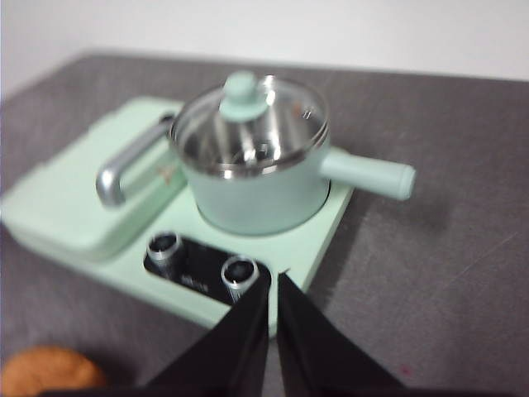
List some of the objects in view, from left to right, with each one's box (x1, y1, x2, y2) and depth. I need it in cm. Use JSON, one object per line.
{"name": "brown toy cookie", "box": [2, 346, 107, 397], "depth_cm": 31.5}
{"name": "mint green toy stove", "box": [2, 98, 352, 335], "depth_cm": 39.4}
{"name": "mint green toy pot", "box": [169, 72, 415, 235], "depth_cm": 34.7}

